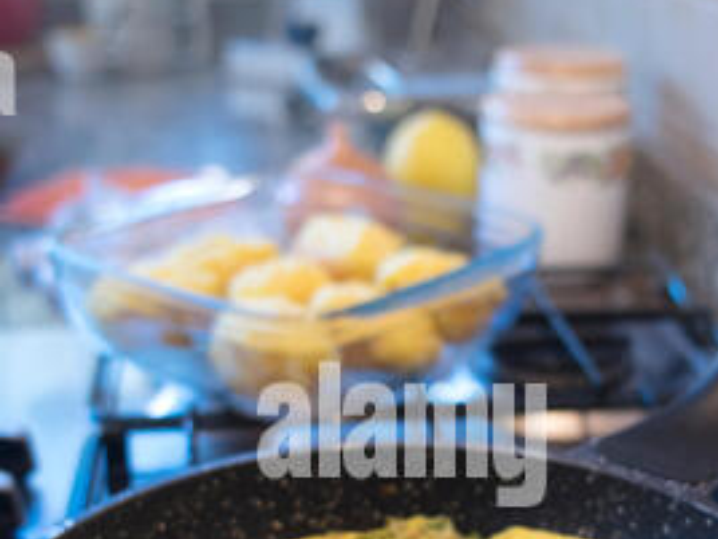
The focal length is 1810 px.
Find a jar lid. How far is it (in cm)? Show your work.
Location: (558, 111)
Endpoints: (480, 108), (628, 113)
Apparent span = √((628 - 480)² + (113 - 108)²) = 148 px
Real span ≈ 9.7 cm
Distance = focal length × real span / apparent span = 1810 × 9.7 / 148 = 118.6 cm
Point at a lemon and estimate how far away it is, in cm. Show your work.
Location: (432, 154)
Endpoints: (389, 135), (475, 172)
Apparent span = √((475 - 389)² + (172 - 135)²) = 94 px
Real span ≈ 6.9 cm
Distance = focal length × real span / apparent span = 1810 × 6.9 / 94 = 132.9 cm
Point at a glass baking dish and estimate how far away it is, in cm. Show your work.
Location: (298, 339)
Endpoints: (62, 290), (523, 285)
Apparent span = √((523 - 62)² + (290 - 285)²) = 461 px
Real span ≈ 26.2 cm
Distance = focal length × real span / apparent span = 1810 × 26.2 / 461 = 102.9 cm
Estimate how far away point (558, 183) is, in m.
1.213
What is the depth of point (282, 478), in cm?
92.6
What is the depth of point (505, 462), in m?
0.925
